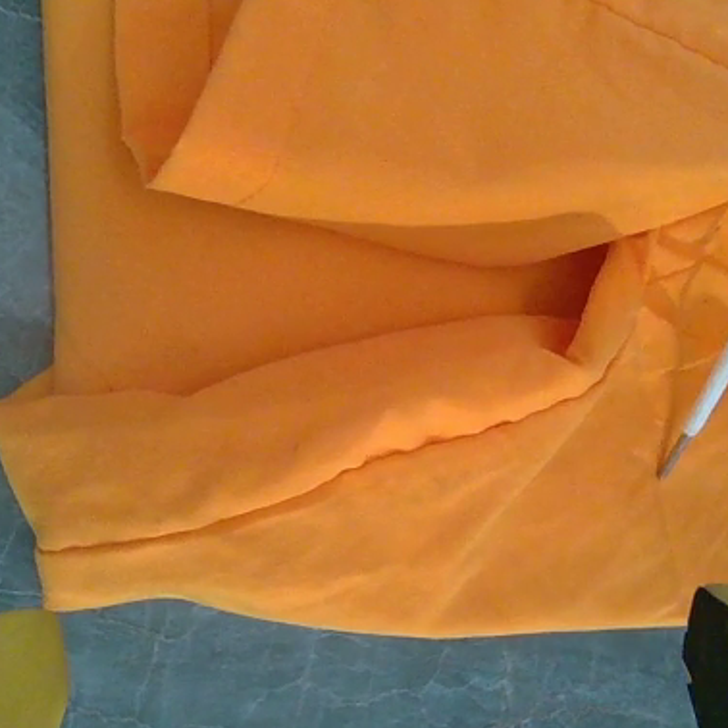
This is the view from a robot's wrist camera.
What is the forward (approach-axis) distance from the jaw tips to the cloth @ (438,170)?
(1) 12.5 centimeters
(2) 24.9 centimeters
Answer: (1)
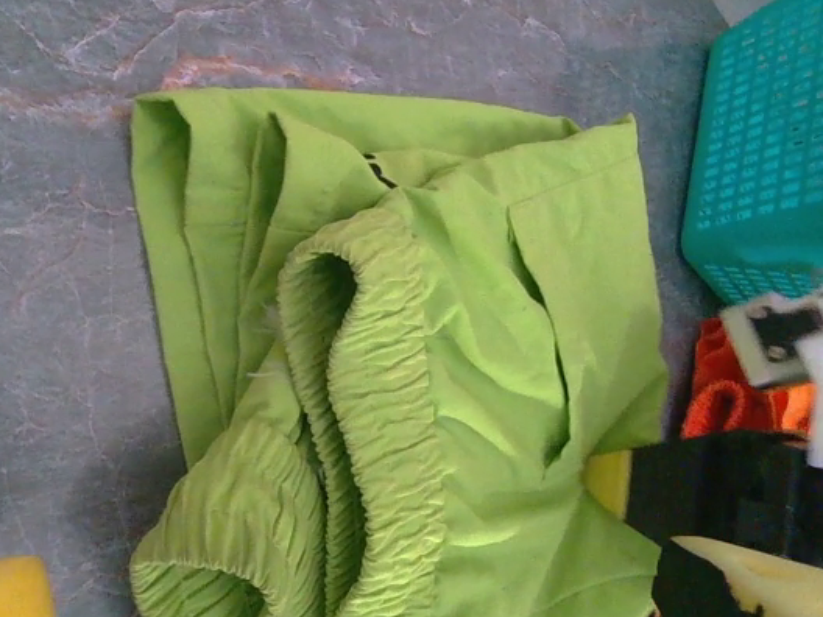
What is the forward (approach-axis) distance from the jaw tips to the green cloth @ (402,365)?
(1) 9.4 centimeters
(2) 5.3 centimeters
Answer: (1)
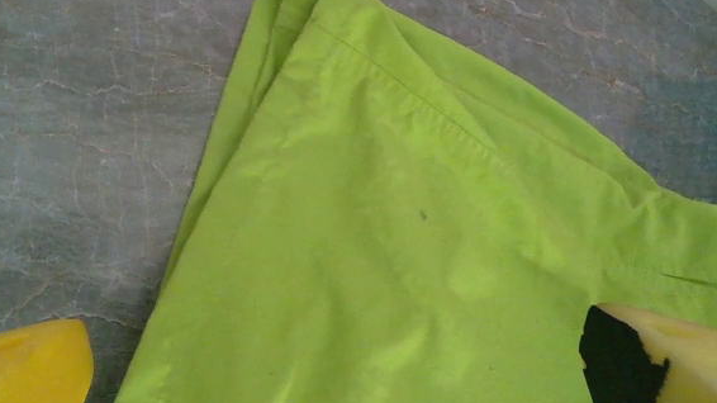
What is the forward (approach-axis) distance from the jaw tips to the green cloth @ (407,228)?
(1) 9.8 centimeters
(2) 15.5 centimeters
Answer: (2)
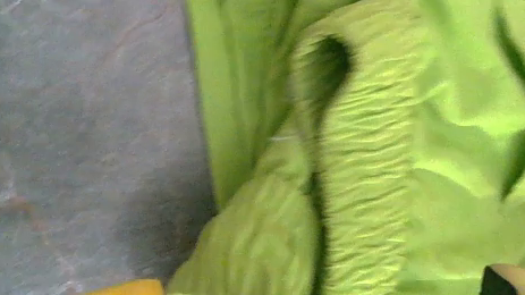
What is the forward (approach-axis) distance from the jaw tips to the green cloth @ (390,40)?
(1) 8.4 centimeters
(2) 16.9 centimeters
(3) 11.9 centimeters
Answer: (1)
